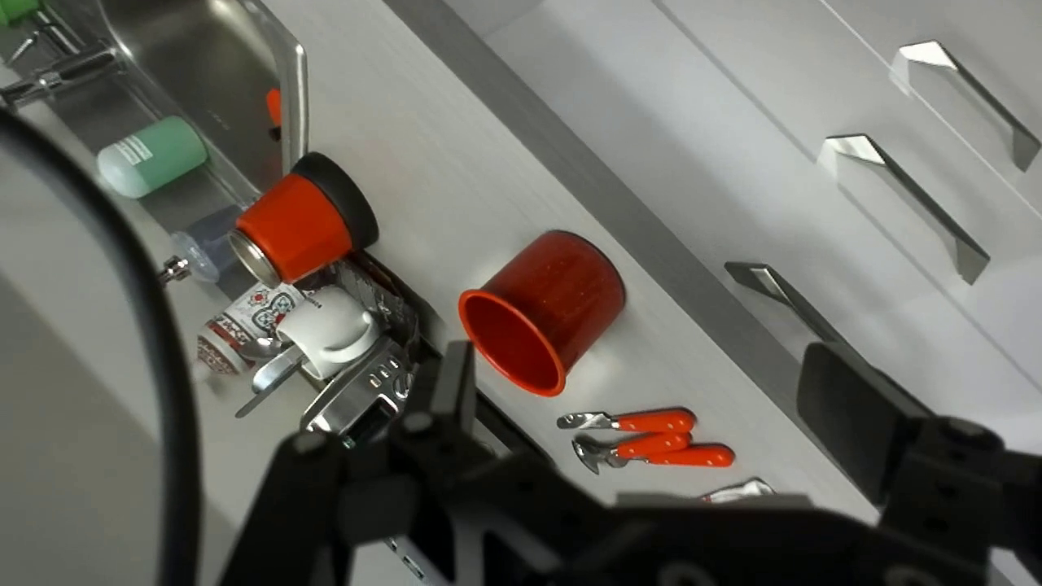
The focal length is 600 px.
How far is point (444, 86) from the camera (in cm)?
40.7
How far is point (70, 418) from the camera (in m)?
0.86
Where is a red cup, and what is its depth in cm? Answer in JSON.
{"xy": [553, 301], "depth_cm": 37.7}
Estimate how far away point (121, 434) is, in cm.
86.5
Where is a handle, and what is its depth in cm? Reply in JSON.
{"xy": [785, 297], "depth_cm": 43.5}
